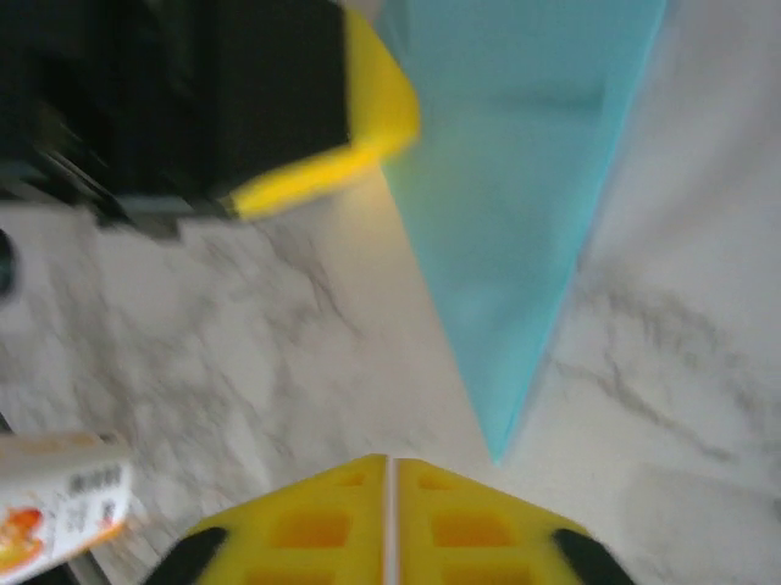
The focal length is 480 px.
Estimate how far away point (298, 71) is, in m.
0.118
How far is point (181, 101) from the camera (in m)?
0.115
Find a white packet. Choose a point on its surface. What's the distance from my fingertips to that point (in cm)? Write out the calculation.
Where the fingertips would meet: pixel (393, 481), depth ≈ 9.3 cm
White packet: pixel (55, 506), depth ≈ 23.1 cm
Ahead = object depth − fingertip depth = 23.1 − 9.3 = 13.8 cm
Right of the fingertips ≈ -16.3 cm
Down from the fingertips ≈ 6.6 cm
Straight-line distance = √(ahead² + right² + down²) = √(13.8² + (-16.3)² + 6.6²) = 22.4 cm
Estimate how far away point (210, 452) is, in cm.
22.7
